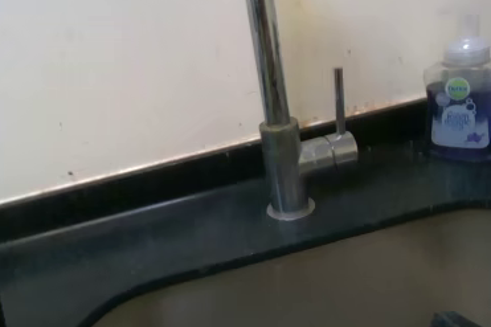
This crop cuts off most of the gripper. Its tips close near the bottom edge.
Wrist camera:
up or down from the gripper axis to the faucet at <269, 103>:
down
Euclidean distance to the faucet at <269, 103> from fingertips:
33.3 cm
